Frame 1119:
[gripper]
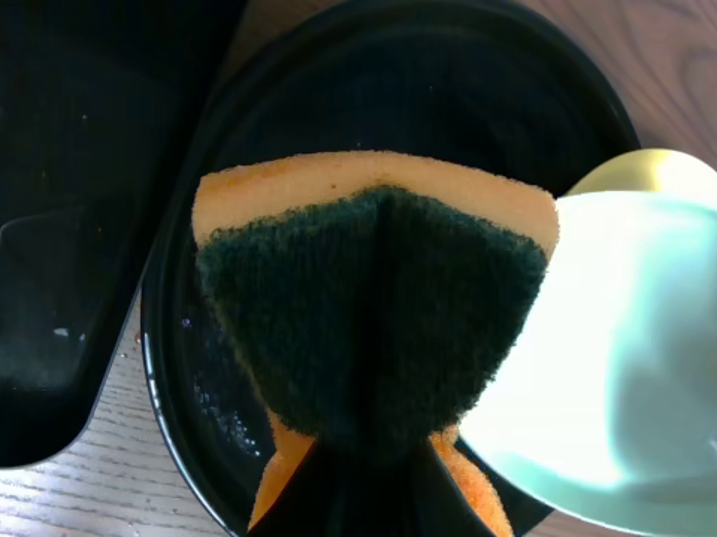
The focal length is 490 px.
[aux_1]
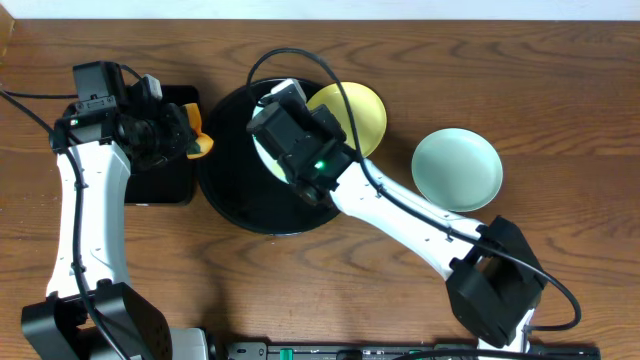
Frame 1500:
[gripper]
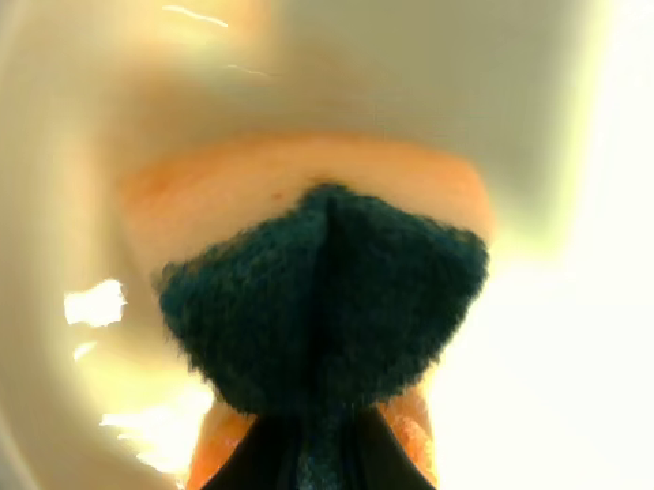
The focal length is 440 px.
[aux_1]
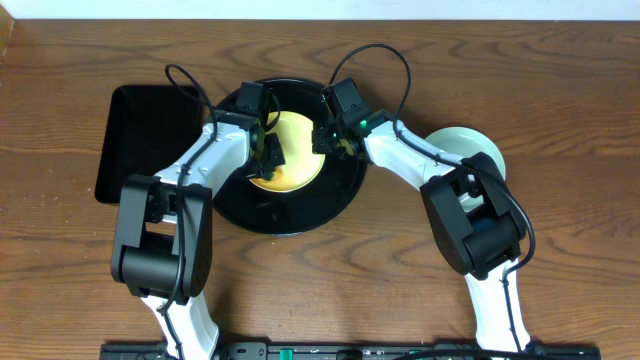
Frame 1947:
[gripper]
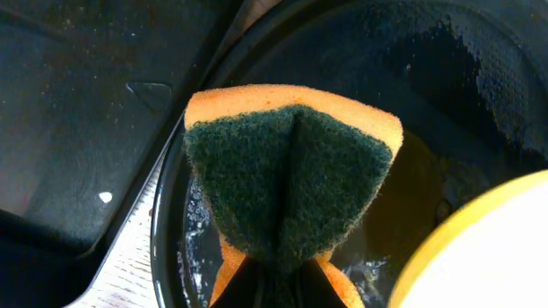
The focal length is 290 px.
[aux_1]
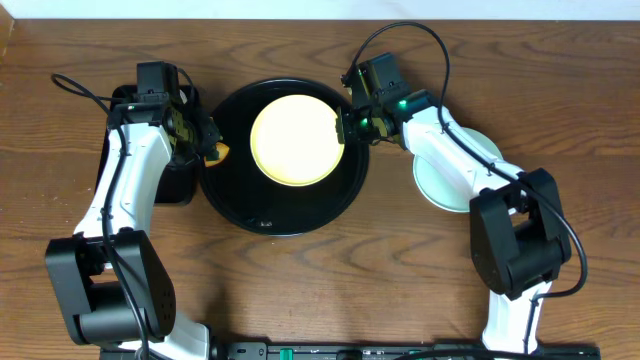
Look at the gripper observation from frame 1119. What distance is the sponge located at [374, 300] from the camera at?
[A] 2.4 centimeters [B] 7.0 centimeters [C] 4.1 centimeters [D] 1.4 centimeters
[B]
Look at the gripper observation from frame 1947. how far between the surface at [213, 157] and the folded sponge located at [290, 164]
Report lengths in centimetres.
1.9 centimeters
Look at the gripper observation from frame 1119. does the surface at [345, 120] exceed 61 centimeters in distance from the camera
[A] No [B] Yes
[A]
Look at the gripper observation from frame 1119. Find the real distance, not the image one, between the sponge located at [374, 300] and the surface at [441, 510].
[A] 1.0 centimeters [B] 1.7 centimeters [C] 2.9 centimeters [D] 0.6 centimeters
[C]
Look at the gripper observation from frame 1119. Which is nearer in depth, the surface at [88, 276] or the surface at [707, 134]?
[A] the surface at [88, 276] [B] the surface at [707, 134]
[A]
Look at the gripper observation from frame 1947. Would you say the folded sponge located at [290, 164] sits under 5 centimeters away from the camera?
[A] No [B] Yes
[A]
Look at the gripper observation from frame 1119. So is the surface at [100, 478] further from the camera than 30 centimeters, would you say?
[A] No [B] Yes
[A]
